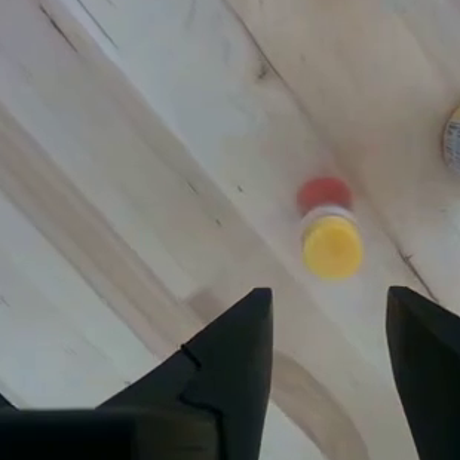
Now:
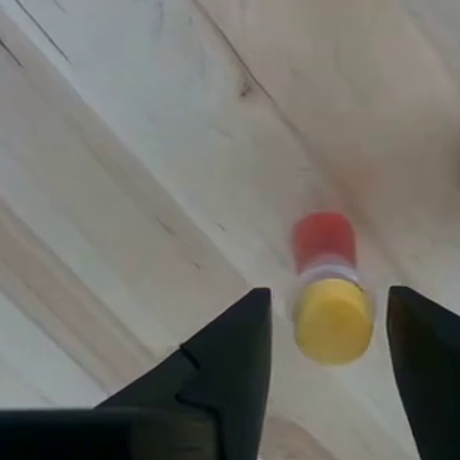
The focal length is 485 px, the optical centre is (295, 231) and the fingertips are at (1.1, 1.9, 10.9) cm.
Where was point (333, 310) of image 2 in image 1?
[332, 237]
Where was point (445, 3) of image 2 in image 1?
[428, 3]
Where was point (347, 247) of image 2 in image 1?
[344, 204]
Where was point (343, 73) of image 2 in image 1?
[343, 60]
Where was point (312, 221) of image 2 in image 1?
[315, 184]
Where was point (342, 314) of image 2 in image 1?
[340, 242]
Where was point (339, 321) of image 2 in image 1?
[337, 245]
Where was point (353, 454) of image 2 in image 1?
[343, 388]
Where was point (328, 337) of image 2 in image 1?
[328, 257]
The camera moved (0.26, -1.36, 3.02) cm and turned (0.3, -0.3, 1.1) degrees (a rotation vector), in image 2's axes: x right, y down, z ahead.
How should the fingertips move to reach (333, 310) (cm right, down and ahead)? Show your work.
In image 1: (332, 237)
Lens distortion: small
With the camera's turn undone = (332, 237) rotated by (-0.3, 0.3, -1.1) degrees = (335, 239)
Shift in y = 239 − 310 = -71 px
Pixels from centre = 239 − 231 = 8 px
Depth = (focal length × move down − pixels from centre × move ahead) ÷ shift = (485 × (-1.36) − 8 × 3.02) ÷ (-71) = (-659.6 − 24.16) ÷ (-71) = -683.76 ÷ (-71) = 9.6 cm
Right of the camera = (x − centre x) × depth ÷ focal length = (333 − 295) × 9.6 ÷ 485 = 0.8 cm
Down from the camera = (y − centre y) × depth ÷ focal length = (310 − 231) × 9.6 ÷ 485 = 1.6 cm
From the fingertips = (right, down, depth) − fingertips = (0.8, 1.6, 9.6) − (1.1, 1.9, 10.9) = (-0.3, -0.3, -1.3) cm
Would closing now pinch that exact spot? yes
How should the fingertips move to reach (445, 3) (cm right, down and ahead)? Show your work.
In image 1: (428, 3)
Lens distortion: small
With the camera's turn undone = (428, 3) rotated by (-0.3, 0.3, -1.1) degrees = (426, 3)
Shift in x = 426 − 445 = -19 px
Pixels from centre = 426 − 295 = 131 px
Depth = (focal length × move right − pixels from centre × move ahead) ÷ shift = (485 × 0.26 − 131 × 3.02) ÷ (-19) = (126.1 − 395.62) ÷ (-19) = -269.52 ÷ (-19) = 14.2 cm
Right of the camera = (x − centre x) × depth ÷ focal length = (445 − 295) × 14.2 ÷ 485 = 4.4 cm
Down from the camera = (y − centre y) × depth ÷ focal length = (3 − 231) × 14.2 ÷ 485 = -6.7 cm
From the fingertips = (right, down, depth) − fingertips = (4.4, -6.7, 14.2) − (1.1, 1.9, 10.9) = (3.3, -8.6, 3.3) cm
Would closing now pinch that exact spot? no
